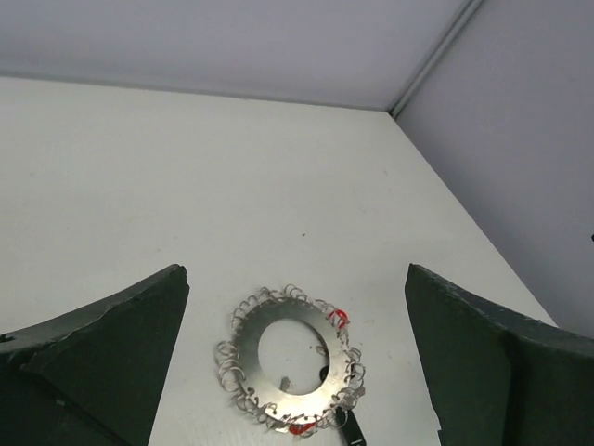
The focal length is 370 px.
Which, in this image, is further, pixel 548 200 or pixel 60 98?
pixel 548 200

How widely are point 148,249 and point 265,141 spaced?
0.986 feet

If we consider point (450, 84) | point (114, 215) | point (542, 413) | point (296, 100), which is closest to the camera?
point (542, 413)

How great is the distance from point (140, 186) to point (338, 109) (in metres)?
0.503

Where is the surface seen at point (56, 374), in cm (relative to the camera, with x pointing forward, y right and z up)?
(6.9, -4.6, -2.8)

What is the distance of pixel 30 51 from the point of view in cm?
48.5

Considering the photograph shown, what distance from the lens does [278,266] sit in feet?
1.576

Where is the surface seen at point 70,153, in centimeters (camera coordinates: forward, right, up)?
(45.1, -28.5, 9.1)

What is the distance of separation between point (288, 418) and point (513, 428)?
1.087 ft

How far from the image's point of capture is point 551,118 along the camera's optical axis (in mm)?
679

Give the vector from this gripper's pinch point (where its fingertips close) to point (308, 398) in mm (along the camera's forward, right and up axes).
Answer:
(236, 12, -164)

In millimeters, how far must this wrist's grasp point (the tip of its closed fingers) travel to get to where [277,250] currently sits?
347

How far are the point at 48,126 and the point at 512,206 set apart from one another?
825 millimetres

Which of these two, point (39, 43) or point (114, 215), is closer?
point (114, 215)

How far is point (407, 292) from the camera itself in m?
0.145

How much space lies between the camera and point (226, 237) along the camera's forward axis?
474 millimetres

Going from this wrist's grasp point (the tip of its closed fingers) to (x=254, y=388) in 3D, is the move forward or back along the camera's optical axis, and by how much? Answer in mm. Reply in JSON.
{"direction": "forward", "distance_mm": 221}

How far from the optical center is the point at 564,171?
670 millimetres

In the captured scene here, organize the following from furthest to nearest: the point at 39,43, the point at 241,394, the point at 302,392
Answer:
1. the point at 39,43
2. the point at 302,392
3. the point at 241,394

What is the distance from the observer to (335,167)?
0.670 metres

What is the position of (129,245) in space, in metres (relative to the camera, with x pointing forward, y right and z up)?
(0.410, -0.190, -0.022)

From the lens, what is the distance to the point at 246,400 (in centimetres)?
36.1

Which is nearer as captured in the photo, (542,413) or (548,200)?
(542,413)

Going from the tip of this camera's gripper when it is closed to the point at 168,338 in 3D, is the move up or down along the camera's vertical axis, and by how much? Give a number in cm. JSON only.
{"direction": "down", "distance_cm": 2.1}

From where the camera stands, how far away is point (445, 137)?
2.805 ft

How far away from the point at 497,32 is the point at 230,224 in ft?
2.238

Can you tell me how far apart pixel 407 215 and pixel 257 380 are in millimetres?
426
